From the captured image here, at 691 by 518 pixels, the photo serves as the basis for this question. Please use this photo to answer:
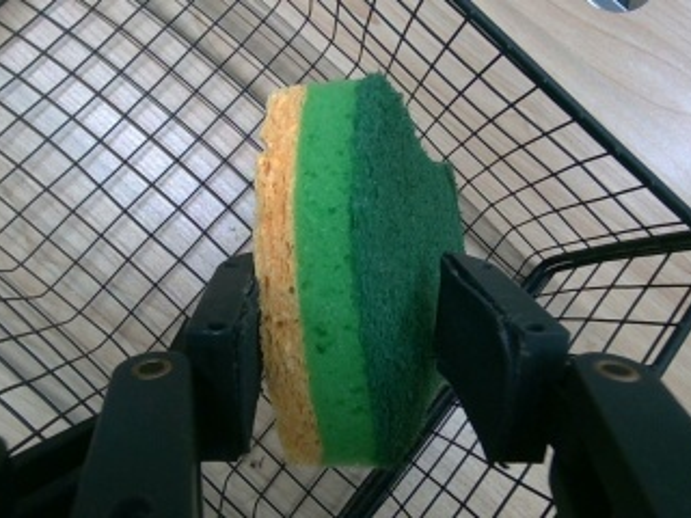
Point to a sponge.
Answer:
[353,281]

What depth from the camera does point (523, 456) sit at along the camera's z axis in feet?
0.235

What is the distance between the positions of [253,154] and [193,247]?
0.043 metres

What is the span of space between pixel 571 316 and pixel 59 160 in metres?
0.206

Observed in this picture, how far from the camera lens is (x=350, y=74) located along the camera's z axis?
0.190 meters

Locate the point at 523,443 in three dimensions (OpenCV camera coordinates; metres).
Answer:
(0.026, 0.027, 0.071)

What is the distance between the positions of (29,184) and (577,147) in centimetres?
22.1

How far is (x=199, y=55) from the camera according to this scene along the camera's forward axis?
0.592 feet

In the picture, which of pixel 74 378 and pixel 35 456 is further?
pixel 74 378

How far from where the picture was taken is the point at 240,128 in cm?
18.0

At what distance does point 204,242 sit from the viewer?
0.559ft

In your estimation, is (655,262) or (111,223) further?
(655,262)

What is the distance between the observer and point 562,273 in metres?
0.198

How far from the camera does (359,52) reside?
0.639 feet

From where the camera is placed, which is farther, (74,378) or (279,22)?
(279,22)

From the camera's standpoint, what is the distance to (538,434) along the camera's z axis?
7.1cm

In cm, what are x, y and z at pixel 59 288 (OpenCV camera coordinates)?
(-10.0, 1.0, 15.7)

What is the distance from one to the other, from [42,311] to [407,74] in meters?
0.167
